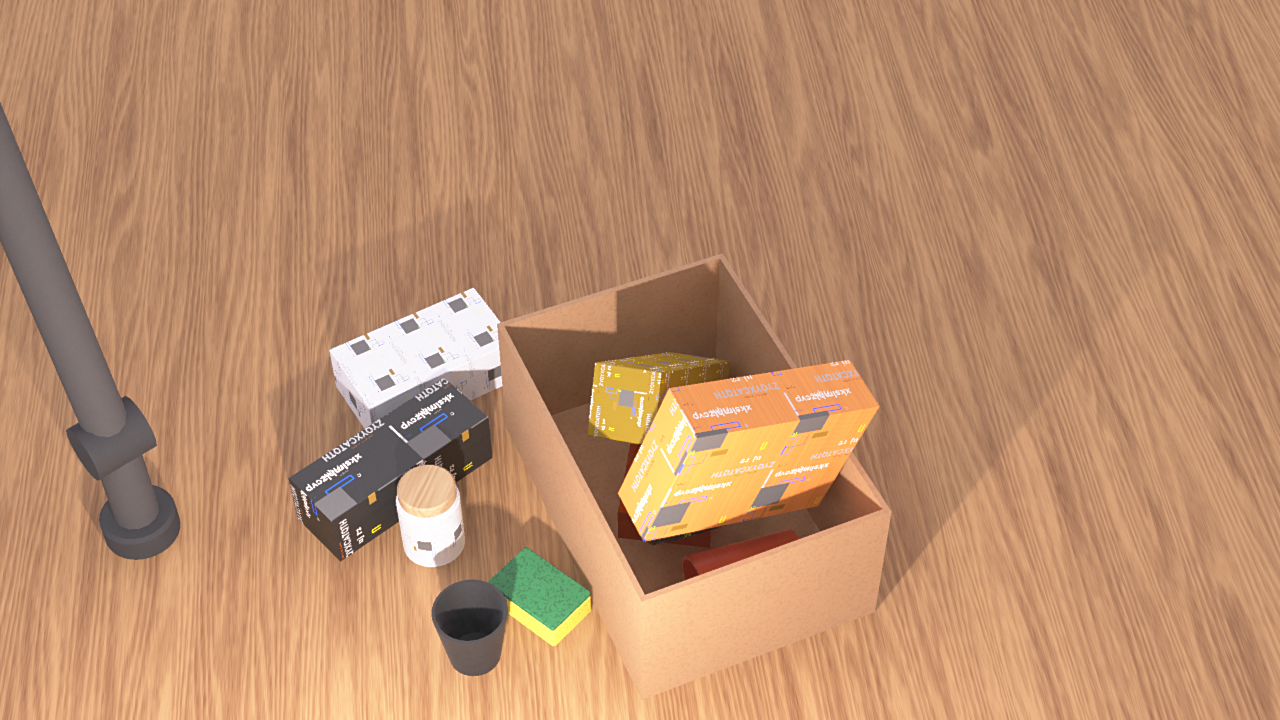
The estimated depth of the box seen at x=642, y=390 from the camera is 1.84 m.
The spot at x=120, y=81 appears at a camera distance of 2.45 m.
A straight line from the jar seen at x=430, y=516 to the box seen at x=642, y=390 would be 0.25 m long.
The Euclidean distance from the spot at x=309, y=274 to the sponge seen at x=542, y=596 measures 0.57 m.
